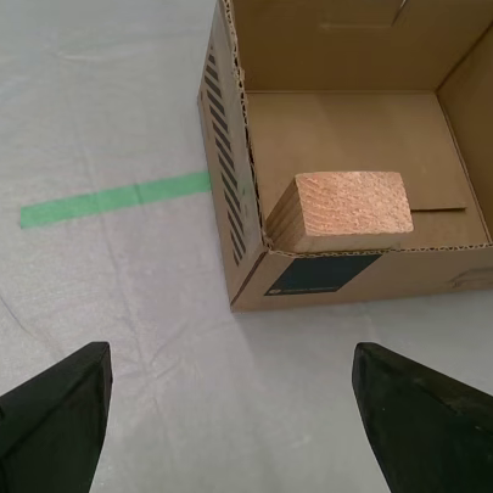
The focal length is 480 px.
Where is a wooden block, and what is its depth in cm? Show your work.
Pixel: (326, 212)
Opposite edges: (337, 171), (341, 249)
Apparent size = √((341 − 337)² + (249 − 171)²) = 78 px
Physical size ≈ 4.1 cm
Distance from the camera = focal length × physical size ÷ apparent size = 480 × 4.1 ÷ 78 = 25.2 cm
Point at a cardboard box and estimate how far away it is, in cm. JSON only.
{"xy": [432, 88], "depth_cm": 44.3}
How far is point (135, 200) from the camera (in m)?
0.381
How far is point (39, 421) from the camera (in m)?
0.069
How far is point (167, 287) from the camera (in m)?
0.357
